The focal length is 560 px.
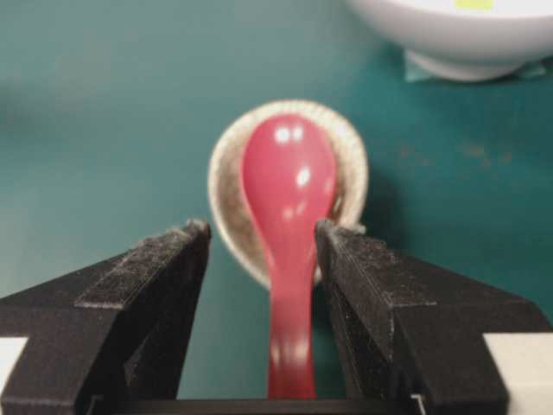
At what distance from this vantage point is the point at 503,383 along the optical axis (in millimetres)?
76

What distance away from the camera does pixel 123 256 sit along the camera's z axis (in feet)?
0.396

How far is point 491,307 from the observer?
0.084 meters

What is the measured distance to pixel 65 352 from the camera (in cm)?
7.7

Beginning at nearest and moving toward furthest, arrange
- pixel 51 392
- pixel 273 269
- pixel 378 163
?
pixel 51 392, pixel 273 269, pixel 378 163

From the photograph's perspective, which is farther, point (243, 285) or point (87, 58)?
point (87, 58)

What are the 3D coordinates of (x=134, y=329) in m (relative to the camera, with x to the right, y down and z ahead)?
(-0.023, 0.019, 0.093)

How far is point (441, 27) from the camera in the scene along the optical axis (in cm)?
20.8

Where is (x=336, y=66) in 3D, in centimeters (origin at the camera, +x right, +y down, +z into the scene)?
(3.3, -7.8, 29.1)

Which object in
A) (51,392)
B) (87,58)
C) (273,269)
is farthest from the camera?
(87,58)

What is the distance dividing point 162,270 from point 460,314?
57 millimetres

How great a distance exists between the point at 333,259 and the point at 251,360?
88 mm

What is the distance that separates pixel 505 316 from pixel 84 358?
0.060 m

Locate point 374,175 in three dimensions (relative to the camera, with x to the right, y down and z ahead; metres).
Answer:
(0.045, -0.018, 0.249)

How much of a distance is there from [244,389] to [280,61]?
173 millimetres

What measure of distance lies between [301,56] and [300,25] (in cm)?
2.6

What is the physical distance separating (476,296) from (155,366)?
6.7 centimetres

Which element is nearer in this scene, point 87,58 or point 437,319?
point 437,319

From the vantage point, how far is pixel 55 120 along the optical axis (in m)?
0.288

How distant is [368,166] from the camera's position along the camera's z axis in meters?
0.252

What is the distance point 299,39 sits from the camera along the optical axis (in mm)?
306

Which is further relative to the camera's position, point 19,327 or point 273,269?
point 273,269

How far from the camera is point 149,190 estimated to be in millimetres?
256
